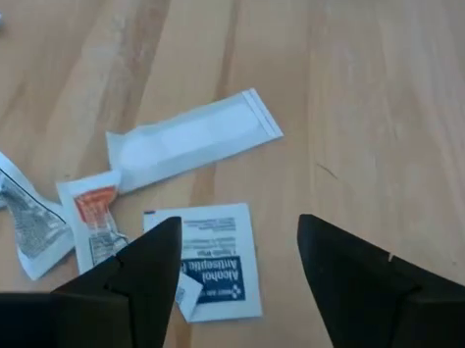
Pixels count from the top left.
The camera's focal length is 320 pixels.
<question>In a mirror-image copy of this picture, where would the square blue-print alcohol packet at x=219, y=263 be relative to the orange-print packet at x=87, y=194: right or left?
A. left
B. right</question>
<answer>A.</answer>
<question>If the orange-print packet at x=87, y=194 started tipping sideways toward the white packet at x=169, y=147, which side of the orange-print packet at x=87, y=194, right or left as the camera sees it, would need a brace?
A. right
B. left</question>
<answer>A.</answer>
